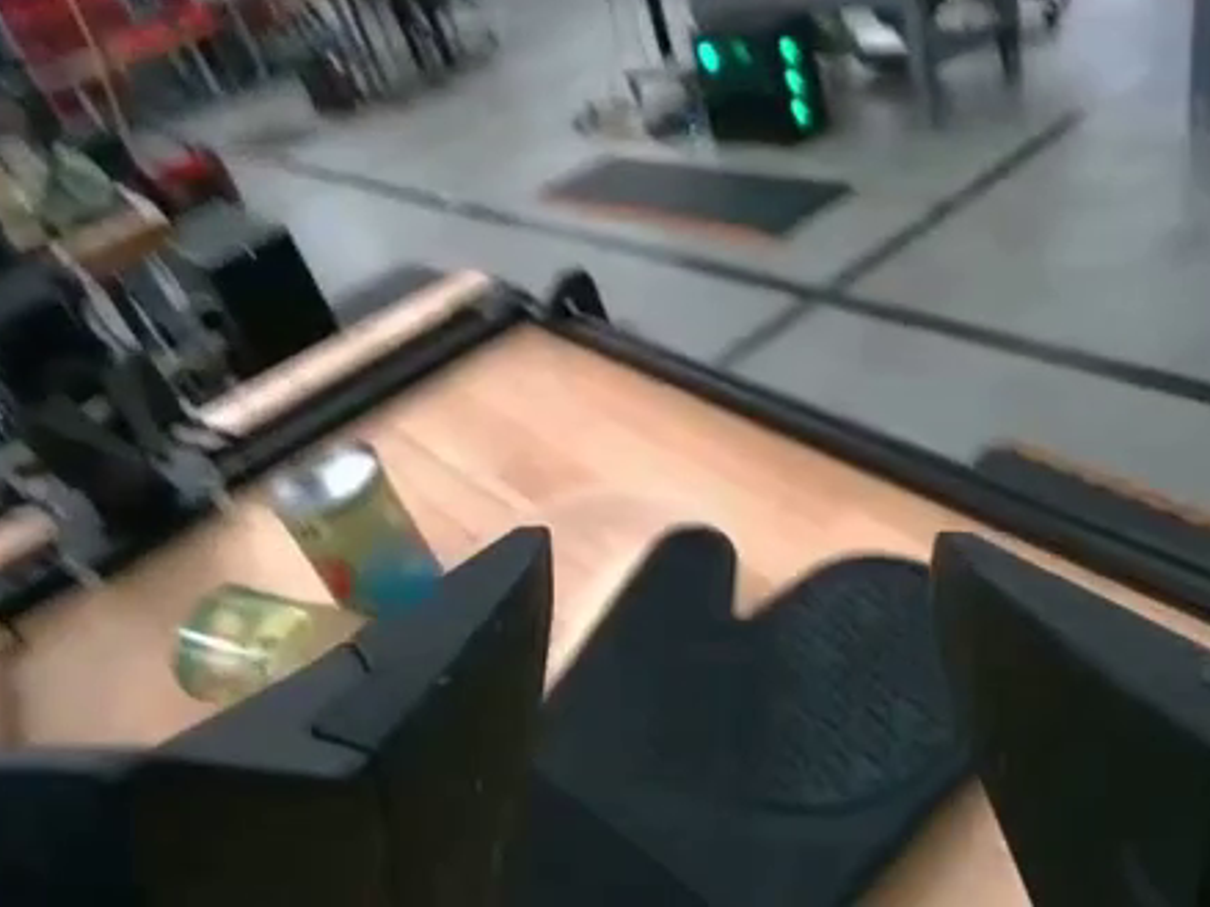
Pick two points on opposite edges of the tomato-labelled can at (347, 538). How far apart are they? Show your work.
True span ≈ 5.9 cm
Edge pixels: (310, 560), (401, 508)
Apparent span = √((401 − 310)² + (560 − 508)²) = 105 px
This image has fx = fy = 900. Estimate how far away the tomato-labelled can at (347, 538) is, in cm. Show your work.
Distance = focal length × true span / apparent span = 900 × 5.9 / 105 = 50.6 cm
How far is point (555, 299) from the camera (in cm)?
83.5
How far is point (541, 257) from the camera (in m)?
3.268
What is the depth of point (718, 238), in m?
3.040
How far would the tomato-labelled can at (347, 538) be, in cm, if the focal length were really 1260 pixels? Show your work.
Distance = focal length × true span / apparent span = 1260 × 5.9 / 105 = 70.8 cm
